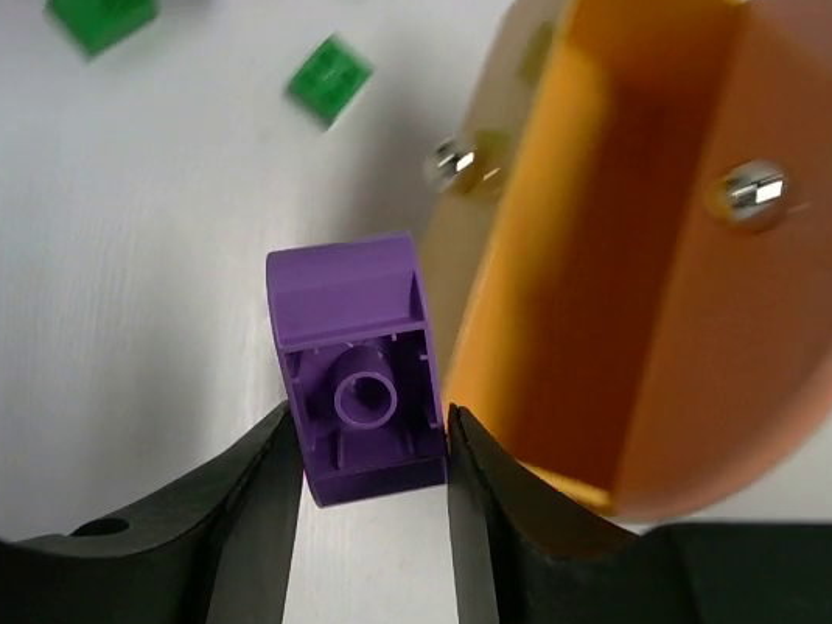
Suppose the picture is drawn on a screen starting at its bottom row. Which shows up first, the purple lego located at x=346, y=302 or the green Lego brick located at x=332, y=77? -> the purple lego
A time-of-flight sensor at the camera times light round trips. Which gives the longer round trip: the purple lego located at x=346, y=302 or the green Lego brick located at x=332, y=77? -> the green Lego brick
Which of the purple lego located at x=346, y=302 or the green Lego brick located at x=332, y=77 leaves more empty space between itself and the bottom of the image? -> the green Lego brick
